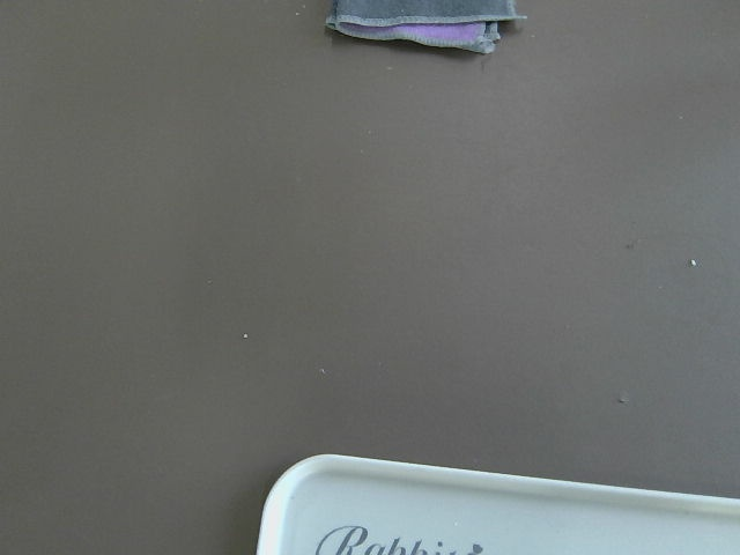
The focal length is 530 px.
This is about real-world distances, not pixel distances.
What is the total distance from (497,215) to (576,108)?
0.318 ft

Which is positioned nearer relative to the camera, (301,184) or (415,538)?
(415,538)

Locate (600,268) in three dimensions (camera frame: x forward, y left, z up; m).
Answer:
(0.327, -0.140, 0.004)

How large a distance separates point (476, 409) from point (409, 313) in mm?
68

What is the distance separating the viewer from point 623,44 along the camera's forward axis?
0.37m

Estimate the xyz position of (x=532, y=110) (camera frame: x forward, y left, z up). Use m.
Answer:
(0.362, -0.109, 0.112)

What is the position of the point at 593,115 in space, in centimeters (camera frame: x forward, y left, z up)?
(35.9, -14.9, 10.8)

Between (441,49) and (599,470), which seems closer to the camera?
(599,470)

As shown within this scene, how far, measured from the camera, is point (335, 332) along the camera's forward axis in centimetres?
32.4

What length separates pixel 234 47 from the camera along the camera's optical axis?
0.39 metres

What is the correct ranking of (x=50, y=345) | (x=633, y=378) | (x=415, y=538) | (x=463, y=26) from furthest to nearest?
(x=463, y=26)
(x=50, y=345)
(x=633, y=378)
(x=415, y=538)

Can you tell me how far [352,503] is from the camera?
29.2 centimetres

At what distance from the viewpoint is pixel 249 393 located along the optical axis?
315 millimetres

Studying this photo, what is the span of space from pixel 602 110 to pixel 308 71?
8.06 inches

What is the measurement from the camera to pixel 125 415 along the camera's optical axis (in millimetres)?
315

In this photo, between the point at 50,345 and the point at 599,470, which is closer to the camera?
the point at 599,470

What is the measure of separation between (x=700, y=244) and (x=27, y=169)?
0.45m

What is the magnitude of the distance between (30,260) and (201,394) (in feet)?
0.49

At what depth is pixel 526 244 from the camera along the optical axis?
33.4cm

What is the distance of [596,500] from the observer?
0.932 feet

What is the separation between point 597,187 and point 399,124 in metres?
0.14

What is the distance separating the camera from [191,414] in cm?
31.4

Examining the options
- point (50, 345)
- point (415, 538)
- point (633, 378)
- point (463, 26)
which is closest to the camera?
point (415, 538)
